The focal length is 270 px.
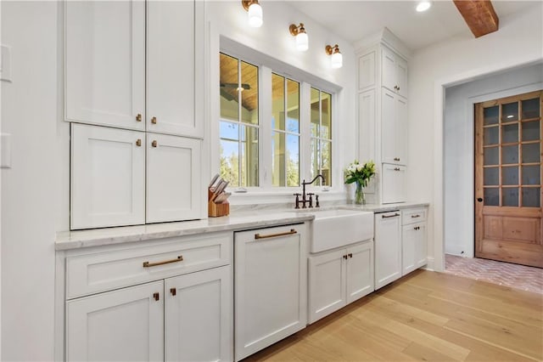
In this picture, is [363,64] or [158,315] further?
[363,64]

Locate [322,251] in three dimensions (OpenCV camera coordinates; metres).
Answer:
(0.38, 0.53, 2.04)

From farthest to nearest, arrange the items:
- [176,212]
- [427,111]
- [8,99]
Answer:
[427,111], [176,212], [8,99]

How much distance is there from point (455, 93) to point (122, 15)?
464 cm

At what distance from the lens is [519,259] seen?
3701mm

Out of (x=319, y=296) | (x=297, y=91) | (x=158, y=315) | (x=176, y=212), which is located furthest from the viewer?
(x=297, y=91)

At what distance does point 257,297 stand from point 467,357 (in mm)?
1357

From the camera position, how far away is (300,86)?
298 centimetres

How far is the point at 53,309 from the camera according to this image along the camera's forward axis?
104 centimetres

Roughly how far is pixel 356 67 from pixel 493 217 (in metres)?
2.92

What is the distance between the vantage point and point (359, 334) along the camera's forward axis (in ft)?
6.46

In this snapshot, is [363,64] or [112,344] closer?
[112,344]

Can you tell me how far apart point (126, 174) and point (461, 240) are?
4684 mm

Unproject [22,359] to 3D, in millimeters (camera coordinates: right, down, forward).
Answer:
(-917, 654, 1011)

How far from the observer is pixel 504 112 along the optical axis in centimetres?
389

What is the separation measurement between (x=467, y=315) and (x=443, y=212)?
1.43 meters

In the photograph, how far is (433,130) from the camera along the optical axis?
11.3ft

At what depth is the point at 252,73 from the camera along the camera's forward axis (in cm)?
259

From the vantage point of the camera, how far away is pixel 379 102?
3199 mm

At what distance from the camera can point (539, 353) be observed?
5.73ft

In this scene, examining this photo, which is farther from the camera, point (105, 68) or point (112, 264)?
point (105, 68)

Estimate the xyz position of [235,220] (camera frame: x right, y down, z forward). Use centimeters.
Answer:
(-22, 24, 170)

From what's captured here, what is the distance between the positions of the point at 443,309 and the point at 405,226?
94 centimetres
